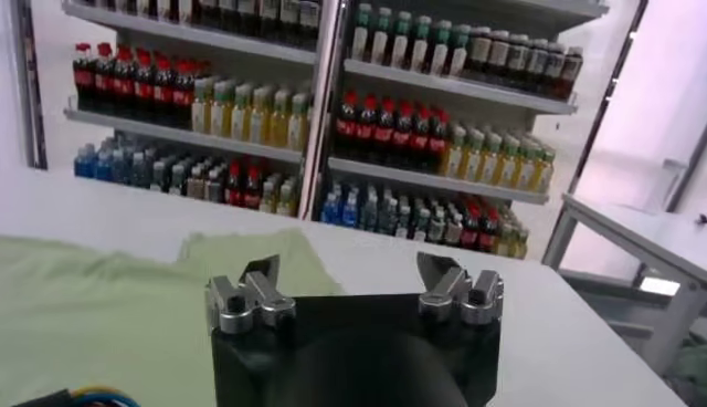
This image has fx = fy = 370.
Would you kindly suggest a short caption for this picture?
Gripper facing shelves of bottled drinks
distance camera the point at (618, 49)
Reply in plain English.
It's 1.22 m away.
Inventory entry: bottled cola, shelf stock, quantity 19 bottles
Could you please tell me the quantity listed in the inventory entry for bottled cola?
19 bottles
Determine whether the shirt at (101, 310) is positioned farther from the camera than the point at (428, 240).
nope
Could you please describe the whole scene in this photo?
A two-fingered gripper reaches over a white table with a light green cloth lying on its left side. Behind the table, shelves hold rows of bottled drinks in dark, yellow, clear and blue colours. Another light-coloured table stands on the right.
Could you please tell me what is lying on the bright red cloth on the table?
The cloth is light green, not red.
